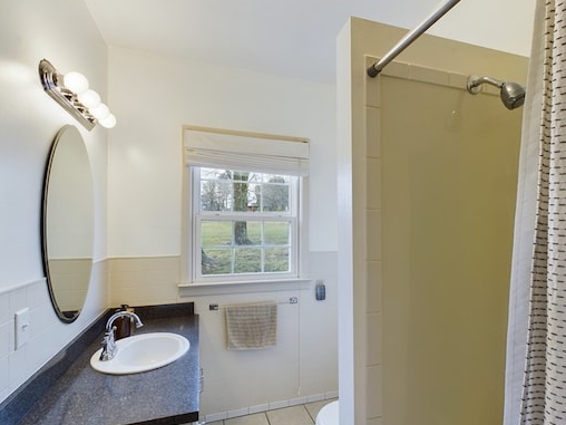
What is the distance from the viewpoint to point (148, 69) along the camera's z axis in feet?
7.41

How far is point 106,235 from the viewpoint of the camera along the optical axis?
2123mm

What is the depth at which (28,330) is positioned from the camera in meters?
1.17

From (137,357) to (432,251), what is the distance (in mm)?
1643

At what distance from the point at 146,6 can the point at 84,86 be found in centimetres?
69

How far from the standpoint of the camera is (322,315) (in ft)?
8.21

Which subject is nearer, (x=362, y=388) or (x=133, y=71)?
(x=362, y=388)

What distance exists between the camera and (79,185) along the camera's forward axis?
5.36 feet

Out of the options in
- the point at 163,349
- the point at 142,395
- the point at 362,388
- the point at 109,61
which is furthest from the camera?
the point at 109,61

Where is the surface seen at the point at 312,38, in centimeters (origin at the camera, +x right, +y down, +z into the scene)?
(21, -114, 199)

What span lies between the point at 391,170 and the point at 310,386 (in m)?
2.20

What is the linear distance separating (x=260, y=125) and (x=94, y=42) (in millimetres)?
1120

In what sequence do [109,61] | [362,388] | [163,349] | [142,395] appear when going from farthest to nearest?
[109,61] → [163,349] → [142,395] → [362,388]

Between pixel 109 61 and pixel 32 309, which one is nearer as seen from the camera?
pixel 32 309

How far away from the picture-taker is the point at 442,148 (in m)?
0.94

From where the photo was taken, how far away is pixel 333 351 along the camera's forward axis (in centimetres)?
252

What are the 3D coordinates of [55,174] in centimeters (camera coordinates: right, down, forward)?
(-96, -16, 139)

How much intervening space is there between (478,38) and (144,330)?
2.45m

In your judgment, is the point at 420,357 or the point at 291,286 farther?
the point at 291,286

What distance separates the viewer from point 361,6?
166 centimetres

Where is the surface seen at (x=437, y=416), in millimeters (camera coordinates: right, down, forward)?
(495, 651, 907)

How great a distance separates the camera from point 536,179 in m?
0.52

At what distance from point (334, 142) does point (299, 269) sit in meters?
1.13
